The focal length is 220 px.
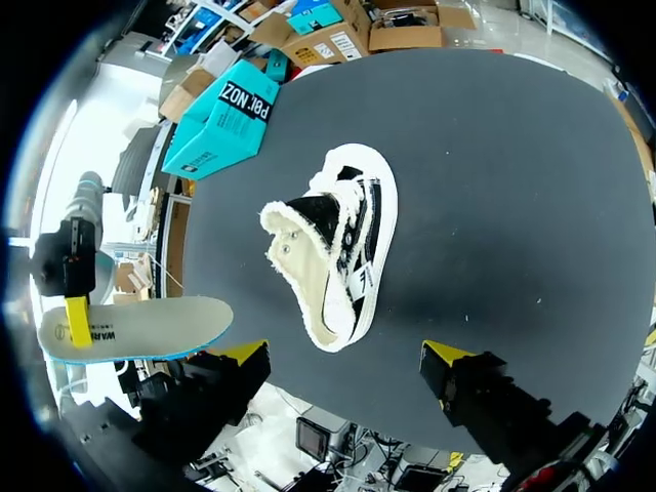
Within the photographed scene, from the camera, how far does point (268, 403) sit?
1.456 m

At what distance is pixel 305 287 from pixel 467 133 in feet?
0.967

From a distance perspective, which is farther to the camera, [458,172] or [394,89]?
[394,89]

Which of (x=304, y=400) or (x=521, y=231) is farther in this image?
(x=304, y=400)

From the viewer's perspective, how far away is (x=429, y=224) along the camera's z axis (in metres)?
0.242

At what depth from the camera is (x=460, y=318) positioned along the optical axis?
218mm

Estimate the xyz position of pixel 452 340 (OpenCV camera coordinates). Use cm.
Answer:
(13.1, 9.5, 22.0)

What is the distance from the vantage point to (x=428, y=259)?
0.241 meters

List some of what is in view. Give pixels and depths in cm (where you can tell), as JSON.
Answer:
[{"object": "shoebox", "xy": [220, 118], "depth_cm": 29.9}, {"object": "insole", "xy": [132, 327]}, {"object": "shoe", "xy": [334, 246], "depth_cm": 18.3}]

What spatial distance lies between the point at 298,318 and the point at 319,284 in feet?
0.332

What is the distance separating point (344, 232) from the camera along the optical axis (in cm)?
19.5

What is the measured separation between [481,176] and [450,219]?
0.072 metres

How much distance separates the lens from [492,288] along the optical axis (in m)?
0.202

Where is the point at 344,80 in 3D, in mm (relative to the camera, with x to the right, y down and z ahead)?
(5, -359, 315)

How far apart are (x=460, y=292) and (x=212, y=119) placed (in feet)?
1.610

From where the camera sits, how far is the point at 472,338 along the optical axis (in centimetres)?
20.9

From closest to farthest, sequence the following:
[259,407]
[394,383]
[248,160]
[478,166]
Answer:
[478,166] → [394,383] → [248,160] → [259,407]

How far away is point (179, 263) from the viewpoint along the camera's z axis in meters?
1.125
